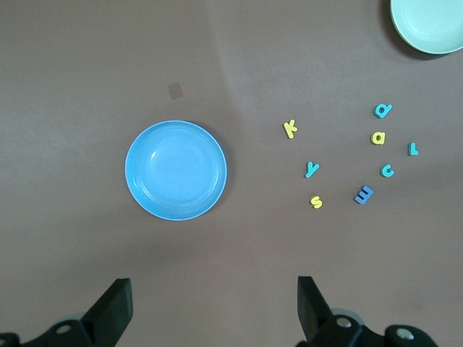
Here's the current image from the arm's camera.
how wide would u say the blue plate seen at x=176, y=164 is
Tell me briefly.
Roughly 19.7 cm.
